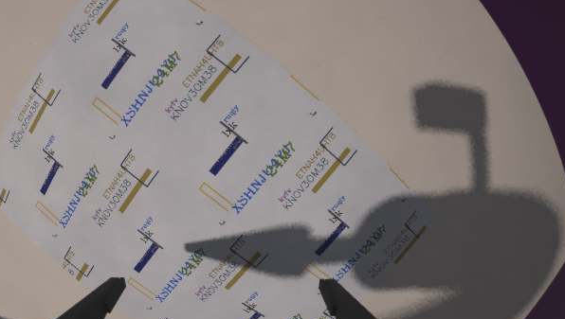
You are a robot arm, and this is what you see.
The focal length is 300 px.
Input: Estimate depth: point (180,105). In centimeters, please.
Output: Estimated at 17.3 centimeters.
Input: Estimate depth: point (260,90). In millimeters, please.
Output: 179 millimeters from the camera.
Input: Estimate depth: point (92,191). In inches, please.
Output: Its depth is about 6.7 inches.
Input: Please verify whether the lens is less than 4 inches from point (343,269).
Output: No.
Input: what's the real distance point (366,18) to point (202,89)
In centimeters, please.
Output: Roughly 11.7 centimeters.
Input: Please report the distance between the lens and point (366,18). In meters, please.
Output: 0.183 meters.
